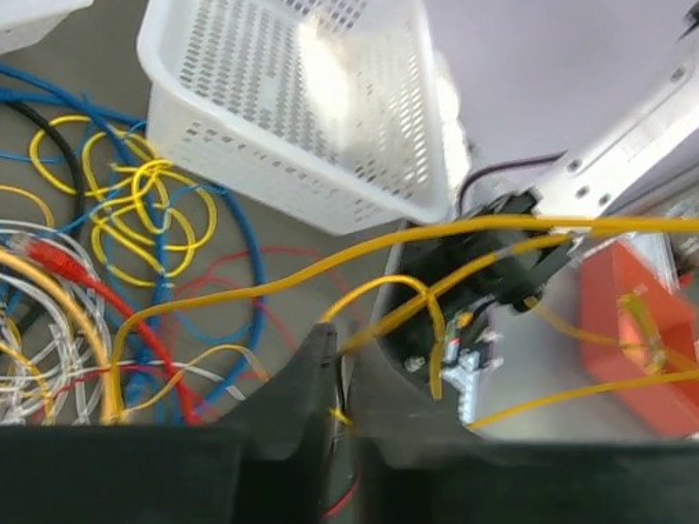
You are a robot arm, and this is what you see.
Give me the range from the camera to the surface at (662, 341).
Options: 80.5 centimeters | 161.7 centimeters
80.5 centimeters
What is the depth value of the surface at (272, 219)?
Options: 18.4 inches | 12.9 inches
18.4 inches
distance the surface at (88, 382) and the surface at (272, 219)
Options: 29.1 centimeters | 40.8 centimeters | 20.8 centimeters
20.8 centimeters
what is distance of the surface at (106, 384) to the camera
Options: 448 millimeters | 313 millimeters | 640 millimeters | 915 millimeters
313 millimeters
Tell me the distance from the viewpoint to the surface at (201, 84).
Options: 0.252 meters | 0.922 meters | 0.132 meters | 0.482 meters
0.482 meters
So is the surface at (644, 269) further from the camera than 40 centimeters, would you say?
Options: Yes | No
Yes
